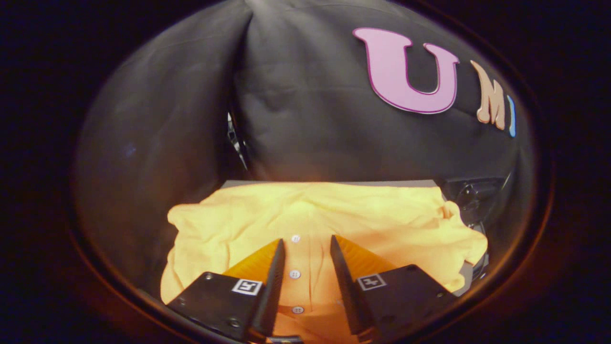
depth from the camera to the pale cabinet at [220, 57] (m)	not in frame
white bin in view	no
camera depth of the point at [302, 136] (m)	0.402
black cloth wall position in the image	[310, 119]
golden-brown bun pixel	not in the image
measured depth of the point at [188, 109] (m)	0.227
